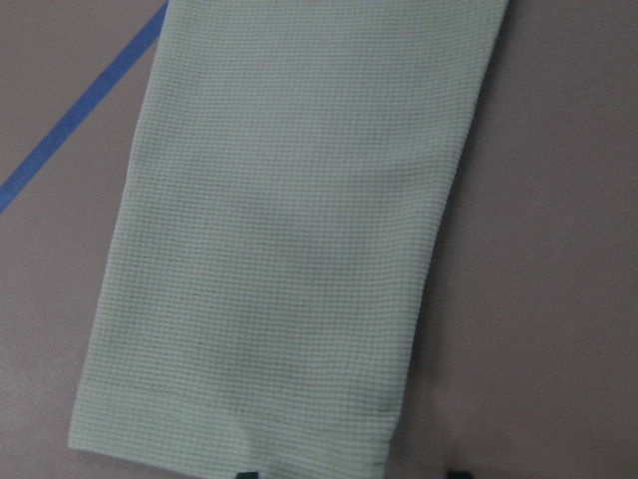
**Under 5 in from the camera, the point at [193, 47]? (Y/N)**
N

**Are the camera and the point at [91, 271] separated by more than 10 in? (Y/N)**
N

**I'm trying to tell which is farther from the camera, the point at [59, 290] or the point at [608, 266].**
Of the point at [59, 290] and the point at [608, 266], the camera is farther from the point at [59, 290].

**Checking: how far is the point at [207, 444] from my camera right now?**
The picture puts the point at [207, 444] at a depth of 6.5 in.

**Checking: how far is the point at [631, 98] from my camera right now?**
Measured from the camera, the point at [631, 98] is 6.4 in away.

